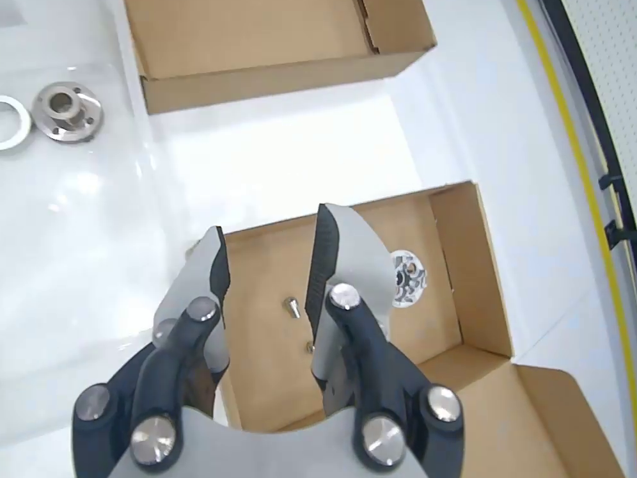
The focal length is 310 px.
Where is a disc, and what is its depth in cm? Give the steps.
Position in the image: (409, 278)
Edge pixels: (407, 251), (411, 305)
Size in the image = sqrt((411 - 407)^2 + (305 - 251)^2) = 54 px
Real size: about 5.5 cm
Distance from the camera = focal length * real size / size in the image = 310 * 5.5 / 54 = 31.6 cm
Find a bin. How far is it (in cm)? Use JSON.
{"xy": [42, 274], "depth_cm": 26.0}
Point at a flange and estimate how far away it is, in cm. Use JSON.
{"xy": [68, 111], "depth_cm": 26.6}
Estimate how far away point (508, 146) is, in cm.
135.0
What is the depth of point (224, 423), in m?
0.297
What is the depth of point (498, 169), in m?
1.317
